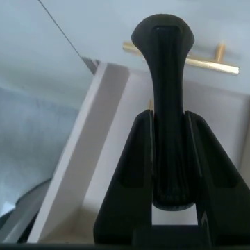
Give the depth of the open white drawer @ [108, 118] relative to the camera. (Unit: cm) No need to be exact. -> Roughly 56 cm from the viewpoint.
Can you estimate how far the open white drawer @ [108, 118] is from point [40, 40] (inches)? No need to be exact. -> I get 9 in.
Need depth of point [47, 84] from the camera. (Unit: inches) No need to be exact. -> 25 in, roughly.
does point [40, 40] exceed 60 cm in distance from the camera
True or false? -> false
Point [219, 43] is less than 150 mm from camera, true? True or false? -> false
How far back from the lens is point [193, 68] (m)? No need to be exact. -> Estimated at 0.31 m.
